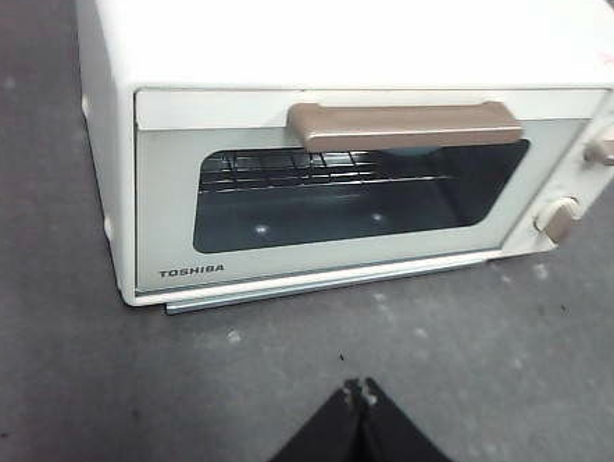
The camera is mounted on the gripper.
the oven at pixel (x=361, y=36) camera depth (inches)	14
